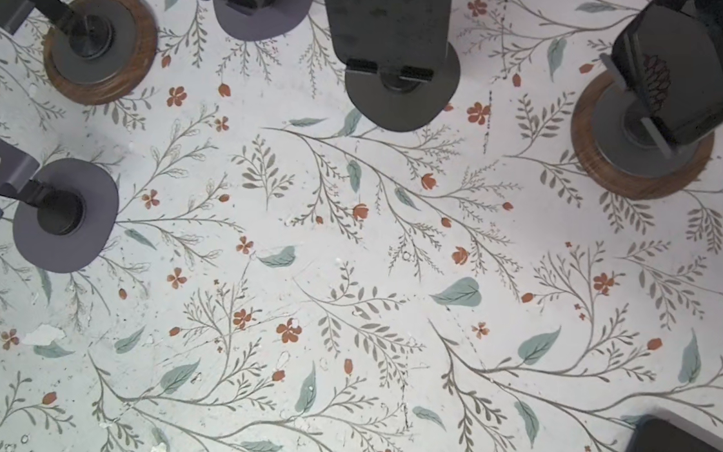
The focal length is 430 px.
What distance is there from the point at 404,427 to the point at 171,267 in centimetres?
20.0

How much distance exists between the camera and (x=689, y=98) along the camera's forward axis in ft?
0.717

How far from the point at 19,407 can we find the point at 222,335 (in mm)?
156

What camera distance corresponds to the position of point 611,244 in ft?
0.921

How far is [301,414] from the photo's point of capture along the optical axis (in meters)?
0.288

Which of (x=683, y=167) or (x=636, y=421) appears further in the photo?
(x=683, y=167)

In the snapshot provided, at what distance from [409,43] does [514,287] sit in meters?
0.161

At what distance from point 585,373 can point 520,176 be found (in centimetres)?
13.3

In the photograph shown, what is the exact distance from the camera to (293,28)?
36.2 centimetres

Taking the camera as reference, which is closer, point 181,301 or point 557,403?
point 557,403

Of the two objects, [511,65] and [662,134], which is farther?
[511,65]

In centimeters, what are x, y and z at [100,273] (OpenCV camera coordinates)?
(-19.3, 3.5, 33.9)

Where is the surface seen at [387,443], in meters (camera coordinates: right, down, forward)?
(0.018, 0.135, 0.274)

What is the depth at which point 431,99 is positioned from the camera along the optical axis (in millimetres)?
327

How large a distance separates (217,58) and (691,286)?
38.2 centimetres

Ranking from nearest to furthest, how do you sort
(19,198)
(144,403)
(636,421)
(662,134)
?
(662,134) < (636,421) < (144,403) < (19,198)

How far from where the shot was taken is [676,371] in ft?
0.836

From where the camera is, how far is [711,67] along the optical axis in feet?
0.687

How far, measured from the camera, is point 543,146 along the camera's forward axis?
0.305 metres

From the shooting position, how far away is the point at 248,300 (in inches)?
12.38

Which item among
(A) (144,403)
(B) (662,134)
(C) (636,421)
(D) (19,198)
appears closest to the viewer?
(B) (662,134)

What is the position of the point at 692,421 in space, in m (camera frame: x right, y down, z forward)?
(0.209, 0.115, 0.246)

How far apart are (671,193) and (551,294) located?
0.340ft
